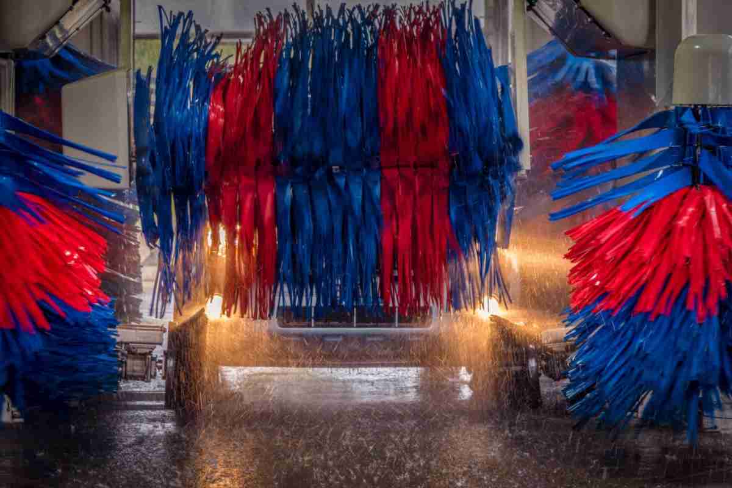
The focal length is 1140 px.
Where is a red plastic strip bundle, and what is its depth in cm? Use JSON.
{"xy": [413, 158], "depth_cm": 488.3}
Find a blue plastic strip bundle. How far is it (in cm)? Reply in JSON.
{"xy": [327, 161], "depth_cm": 492.0}
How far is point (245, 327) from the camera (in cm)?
543.8
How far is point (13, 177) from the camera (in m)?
4.675
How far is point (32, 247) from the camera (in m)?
4.600
